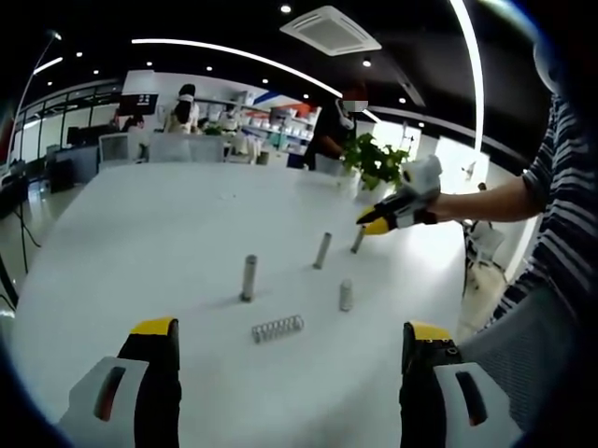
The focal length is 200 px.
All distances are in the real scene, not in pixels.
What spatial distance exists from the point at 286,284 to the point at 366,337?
0.410 feet

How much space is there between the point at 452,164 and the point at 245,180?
202.54 inches

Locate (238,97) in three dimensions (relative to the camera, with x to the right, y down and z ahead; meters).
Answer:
(-1.472, -3.470, 4.100)

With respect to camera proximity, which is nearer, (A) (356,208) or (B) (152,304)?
(B) (152,304)

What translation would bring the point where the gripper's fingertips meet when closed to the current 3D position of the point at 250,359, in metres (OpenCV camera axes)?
(-0.044, 0.056, 0.033)

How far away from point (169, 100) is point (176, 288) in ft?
16.729

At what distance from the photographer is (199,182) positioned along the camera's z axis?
59.7 cm

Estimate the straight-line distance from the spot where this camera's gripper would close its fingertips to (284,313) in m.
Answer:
0.102

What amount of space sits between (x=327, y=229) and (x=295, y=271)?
20.3cm

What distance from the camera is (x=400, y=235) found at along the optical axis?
566 millimetres

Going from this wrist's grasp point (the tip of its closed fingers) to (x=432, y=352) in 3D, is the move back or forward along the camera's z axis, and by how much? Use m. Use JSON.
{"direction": "back", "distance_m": 0.054}

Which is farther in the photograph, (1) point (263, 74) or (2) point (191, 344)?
(1) point (263, 74)

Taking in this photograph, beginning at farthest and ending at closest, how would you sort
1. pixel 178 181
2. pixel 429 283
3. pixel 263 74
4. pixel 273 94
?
pixel 273 94, pixel 263 74, pixel 178 181, pixel 429 283

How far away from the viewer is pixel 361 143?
852mm

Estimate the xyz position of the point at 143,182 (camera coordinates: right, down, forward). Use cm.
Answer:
(-50.2, -16.4, 49.6)

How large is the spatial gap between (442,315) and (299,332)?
0.826ft

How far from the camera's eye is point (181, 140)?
867mm

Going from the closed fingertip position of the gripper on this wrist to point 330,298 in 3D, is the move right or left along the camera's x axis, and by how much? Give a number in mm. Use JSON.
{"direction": "right", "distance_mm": 42}

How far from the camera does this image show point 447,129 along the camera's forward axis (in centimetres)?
346.6

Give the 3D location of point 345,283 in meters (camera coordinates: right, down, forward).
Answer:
(0.075, 0.077, 0.287)

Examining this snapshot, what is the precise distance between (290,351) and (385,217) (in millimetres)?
281

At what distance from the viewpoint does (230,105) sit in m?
4.094

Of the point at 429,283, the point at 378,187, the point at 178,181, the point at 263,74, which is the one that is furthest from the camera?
the point at 263,74

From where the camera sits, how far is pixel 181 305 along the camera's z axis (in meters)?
0.179

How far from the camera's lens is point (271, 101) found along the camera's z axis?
448.9 cm

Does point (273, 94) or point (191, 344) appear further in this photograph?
point (273, 94)

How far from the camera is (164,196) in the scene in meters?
0.429
